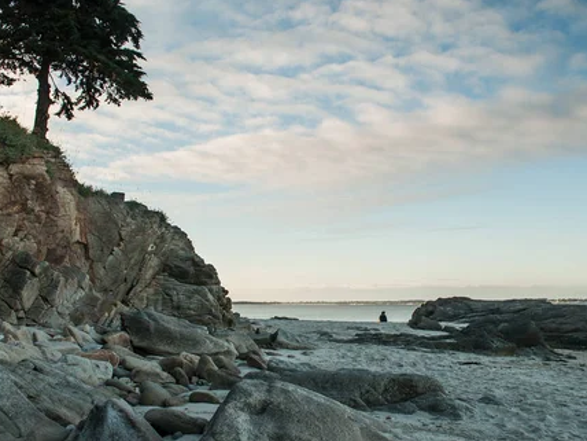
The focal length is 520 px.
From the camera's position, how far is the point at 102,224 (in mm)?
18239

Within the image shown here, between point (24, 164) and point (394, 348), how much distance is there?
47.7 feet

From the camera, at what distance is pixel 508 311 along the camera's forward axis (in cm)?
3854

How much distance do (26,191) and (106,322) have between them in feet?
14.8

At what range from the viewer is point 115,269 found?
1827 centimetres

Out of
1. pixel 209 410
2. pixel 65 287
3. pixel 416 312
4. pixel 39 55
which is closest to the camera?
pixel 209 410

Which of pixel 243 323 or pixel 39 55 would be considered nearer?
pixel 39 55

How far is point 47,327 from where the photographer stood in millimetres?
12927

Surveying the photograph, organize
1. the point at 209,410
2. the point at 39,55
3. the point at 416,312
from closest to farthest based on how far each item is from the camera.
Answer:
the point at 209,410 < the point at 39,55 < the point at 416,312

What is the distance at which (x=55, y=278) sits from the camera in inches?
548

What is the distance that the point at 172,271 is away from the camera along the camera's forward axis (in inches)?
894

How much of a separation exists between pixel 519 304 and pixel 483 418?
40.4 metres

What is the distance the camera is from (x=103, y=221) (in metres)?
18.3

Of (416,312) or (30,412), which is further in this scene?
(416,312)

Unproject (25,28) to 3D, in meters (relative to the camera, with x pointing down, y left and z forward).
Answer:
(-6.95, 9.70, 19.34)

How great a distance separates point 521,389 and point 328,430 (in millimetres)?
7366

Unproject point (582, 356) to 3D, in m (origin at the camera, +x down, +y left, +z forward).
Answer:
(5.09, -10.81, 19.11)

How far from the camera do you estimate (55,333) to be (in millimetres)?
11620

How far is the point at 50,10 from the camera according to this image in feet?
65.5

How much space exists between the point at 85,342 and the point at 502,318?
2760cm

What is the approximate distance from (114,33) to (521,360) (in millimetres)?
19827

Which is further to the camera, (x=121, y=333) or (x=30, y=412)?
(x=121, y=333)

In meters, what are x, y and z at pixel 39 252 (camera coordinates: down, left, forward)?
(0.89, 7.11, 14.85)
